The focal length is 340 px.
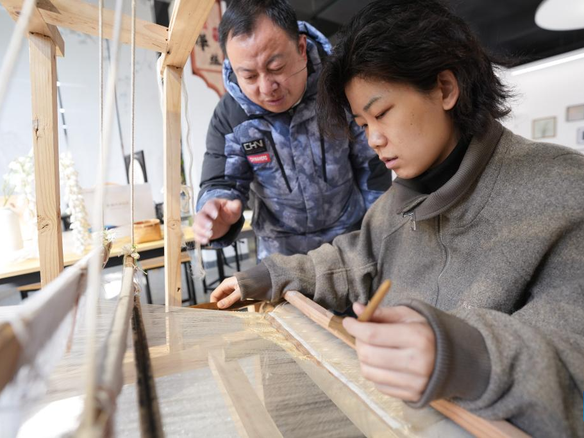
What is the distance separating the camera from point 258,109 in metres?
1.33

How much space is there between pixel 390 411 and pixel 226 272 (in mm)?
4191

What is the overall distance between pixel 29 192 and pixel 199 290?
7.26ft

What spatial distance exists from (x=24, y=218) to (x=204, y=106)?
261cm

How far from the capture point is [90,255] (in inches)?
17.5

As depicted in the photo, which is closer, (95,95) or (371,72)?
(371,72)

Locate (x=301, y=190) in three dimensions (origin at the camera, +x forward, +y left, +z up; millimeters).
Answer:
(1418, -41, 119)

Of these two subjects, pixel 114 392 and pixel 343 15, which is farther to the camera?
pixel 343 15

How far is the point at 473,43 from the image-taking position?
0.75 metres

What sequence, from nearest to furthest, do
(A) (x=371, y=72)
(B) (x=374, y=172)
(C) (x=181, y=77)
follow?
(A) (x=371, y=72) < (C) (x=181, y=77) < (B) (x=374, y=172)

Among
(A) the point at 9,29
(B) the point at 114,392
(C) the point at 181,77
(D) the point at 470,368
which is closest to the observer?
(B) the point at 114,392

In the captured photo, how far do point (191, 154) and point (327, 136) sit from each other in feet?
1.41

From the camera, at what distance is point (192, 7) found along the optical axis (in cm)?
73

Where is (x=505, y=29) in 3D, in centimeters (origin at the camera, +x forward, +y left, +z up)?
(460, -294, 261)

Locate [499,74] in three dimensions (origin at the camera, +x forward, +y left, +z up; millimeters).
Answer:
(854, -529, 369)

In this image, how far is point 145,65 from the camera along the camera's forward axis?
4331 millimetres

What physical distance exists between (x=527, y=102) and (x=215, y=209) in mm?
8157

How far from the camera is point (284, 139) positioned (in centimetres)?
136

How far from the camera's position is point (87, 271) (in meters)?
0.56

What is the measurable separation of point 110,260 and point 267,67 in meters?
1.69

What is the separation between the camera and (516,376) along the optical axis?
16.5 inches

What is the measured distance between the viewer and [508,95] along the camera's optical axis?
2.71 feet

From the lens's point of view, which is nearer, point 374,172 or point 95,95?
point 374,172
